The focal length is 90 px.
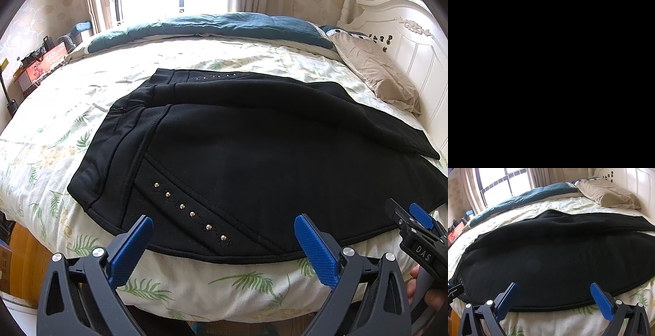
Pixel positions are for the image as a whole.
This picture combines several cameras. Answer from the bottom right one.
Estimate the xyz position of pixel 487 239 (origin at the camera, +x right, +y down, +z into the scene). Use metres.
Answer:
(-0.197, -0.042, 0.227)

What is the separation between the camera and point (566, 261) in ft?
0.504

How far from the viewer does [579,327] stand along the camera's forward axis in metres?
0.080

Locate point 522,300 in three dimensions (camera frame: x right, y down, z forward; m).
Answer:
(-0.044, 0.073, 0.117)

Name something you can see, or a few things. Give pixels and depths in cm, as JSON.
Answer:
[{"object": "beige pillow", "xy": [611, 195], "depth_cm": 35.3}]

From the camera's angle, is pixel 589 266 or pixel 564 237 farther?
pixel 564 237

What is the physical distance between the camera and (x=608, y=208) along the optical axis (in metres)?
0.360

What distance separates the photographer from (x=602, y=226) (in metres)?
0.191

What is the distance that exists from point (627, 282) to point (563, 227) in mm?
171

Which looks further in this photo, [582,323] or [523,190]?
[523,190]

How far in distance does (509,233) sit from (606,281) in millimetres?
243

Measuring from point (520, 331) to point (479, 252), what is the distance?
25.9 centimetres

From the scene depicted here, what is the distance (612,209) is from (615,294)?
439mm

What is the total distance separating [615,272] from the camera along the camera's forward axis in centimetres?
11.7

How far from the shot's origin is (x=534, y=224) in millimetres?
211

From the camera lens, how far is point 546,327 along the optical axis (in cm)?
8.7

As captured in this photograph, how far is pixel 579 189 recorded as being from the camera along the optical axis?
607 mm

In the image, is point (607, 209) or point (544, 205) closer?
point (607, 209)
